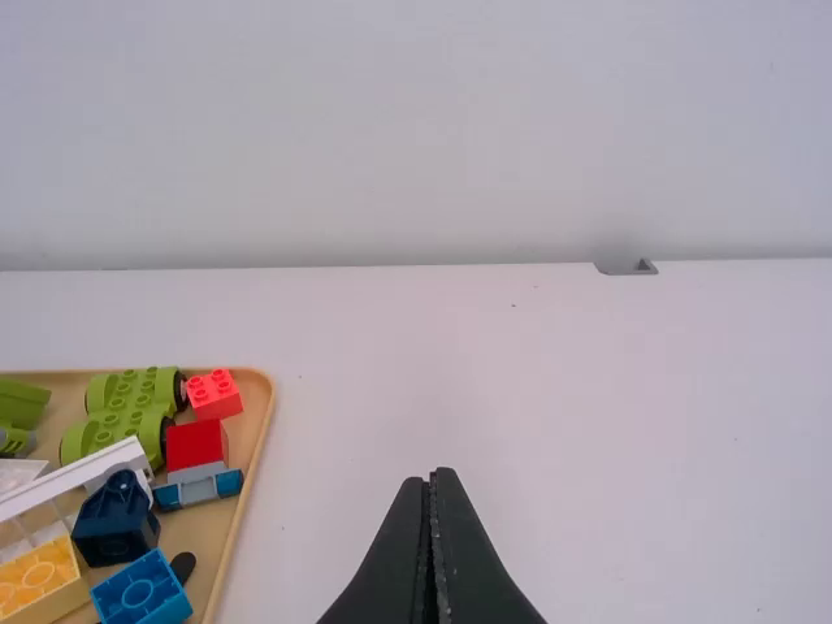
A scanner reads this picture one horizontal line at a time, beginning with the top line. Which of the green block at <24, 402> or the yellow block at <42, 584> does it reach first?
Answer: the green block
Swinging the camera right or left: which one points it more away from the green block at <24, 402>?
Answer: right
